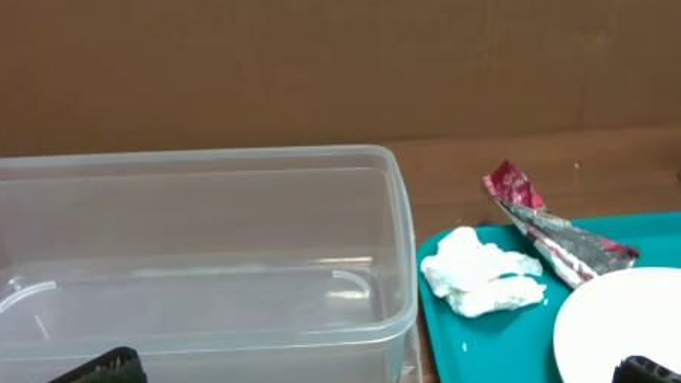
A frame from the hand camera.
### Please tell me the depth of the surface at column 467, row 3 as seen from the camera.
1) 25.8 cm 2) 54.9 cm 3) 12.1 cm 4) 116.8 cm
2

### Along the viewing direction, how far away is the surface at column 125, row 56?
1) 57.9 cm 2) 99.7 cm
1

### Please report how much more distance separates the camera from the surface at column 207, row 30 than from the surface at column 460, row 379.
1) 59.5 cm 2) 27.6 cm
2

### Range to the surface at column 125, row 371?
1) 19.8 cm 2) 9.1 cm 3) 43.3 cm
2

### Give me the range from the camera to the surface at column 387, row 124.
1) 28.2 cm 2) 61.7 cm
2

